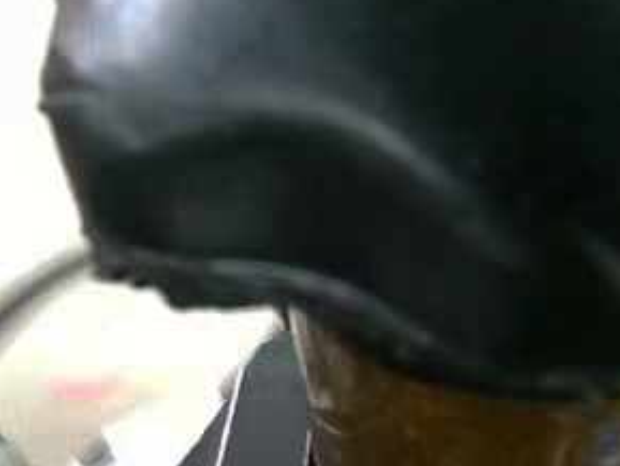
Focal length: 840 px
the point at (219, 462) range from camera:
66 mm
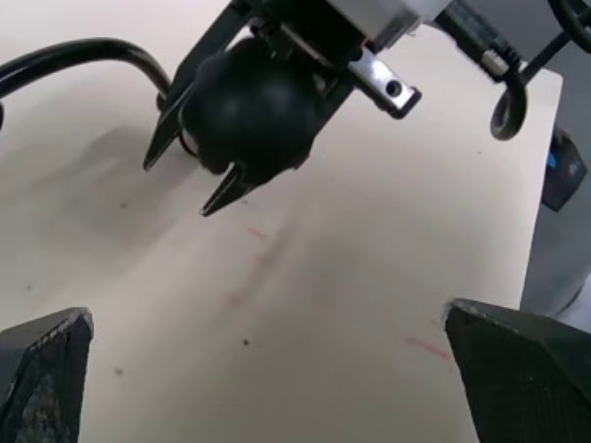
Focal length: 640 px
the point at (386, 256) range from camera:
326 mm
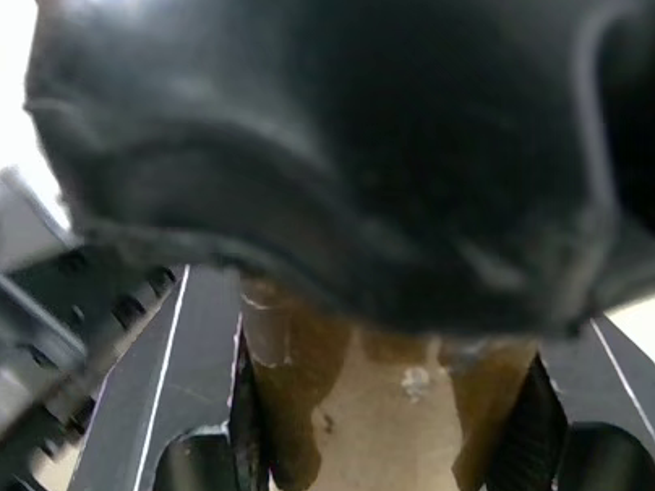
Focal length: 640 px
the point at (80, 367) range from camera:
122 mm
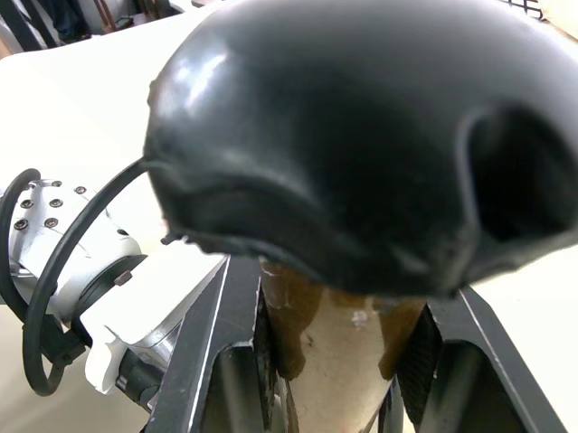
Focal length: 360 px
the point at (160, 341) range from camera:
125 mm
